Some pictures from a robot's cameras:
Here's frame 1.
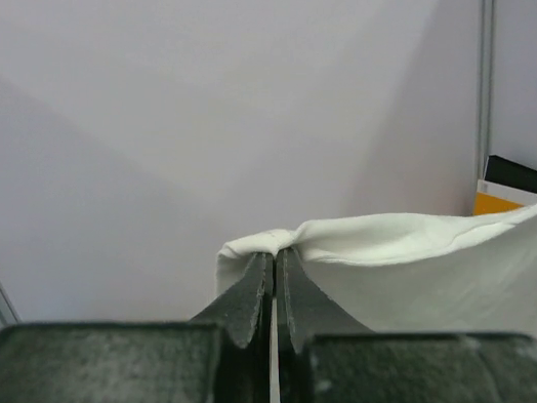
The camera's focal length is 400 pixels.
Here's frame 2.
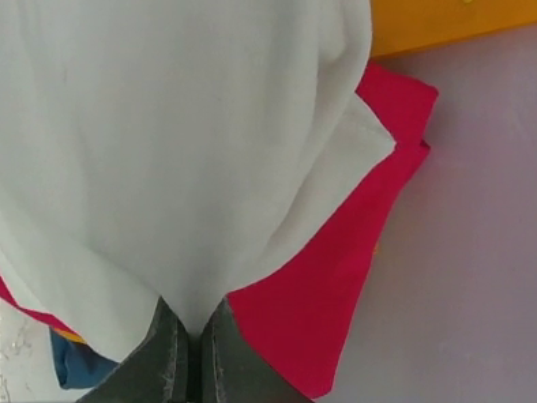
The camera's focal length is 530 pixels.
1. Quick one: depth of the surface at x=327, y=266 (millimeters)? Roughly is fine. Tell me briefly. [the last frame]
352 millimetres from the camera.
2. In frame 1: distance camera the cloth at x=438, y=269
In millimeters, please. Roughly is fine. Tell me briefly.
Looks like 174 millimetres.
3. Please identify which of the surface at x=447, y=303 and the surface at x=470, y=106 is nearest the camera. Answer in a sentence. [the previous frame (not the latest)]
That's the surface at x=447, y=303.
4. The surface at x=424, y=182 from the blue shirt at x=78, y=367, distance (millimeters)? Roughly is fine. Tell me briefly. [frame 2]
approx 270 millimetres
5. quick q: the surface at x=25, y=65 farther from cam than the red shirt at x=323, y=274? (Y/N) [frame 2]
N
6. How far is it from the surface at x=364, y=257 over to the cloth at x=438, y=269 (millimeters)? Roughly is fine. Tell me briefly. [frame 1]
~38 millimetres
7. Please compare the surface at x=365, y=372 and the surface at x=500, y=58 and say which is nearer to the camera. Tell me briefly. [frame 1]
Closer: the surface at x=365, y=372
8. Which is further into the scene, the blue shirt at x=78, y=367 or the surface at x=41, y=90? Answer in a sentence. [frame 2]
The blue shirt at x=78, y=367 is more distant.
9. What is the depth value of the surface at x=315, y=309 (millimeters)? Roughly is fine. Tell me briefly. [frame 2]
350 millimetres from the camera.
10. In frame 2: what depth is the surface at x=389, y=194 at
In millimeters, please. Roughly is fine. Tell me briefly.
362 millimetres from the camera.
